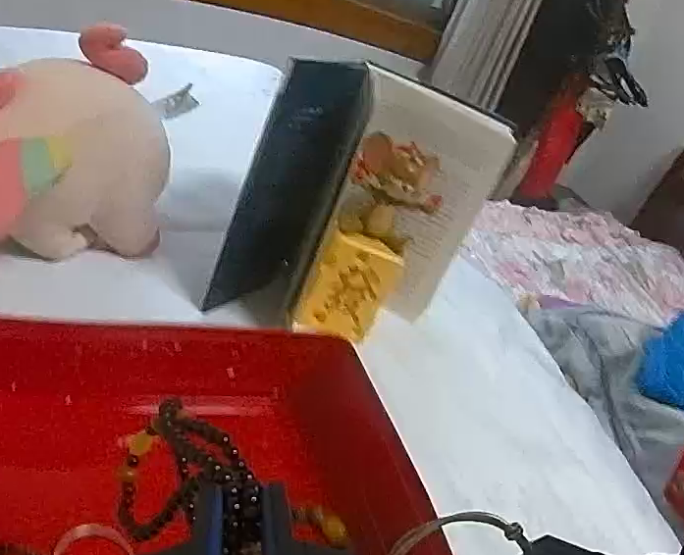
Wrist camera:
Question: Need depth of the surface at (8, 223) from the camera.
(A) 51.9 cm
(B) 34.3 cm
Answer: (B) 34.3 cm

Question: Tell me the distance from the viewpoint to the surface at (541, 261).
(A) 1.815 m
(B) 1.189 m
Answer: (A) 1.815 m

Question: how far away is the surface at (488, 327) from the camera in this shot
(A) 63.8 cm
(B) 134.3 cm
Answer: (A) 63.8 cm

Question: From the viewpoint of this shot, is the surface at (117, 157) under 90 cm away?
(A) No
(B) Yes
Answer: (B) Yes

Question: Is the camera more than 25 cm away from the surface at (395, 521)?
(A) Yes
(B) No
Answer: (A) Yes

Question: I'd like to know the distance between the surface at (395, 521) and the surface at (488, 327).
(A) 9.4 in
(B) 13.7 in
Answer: (B) 13.7 in

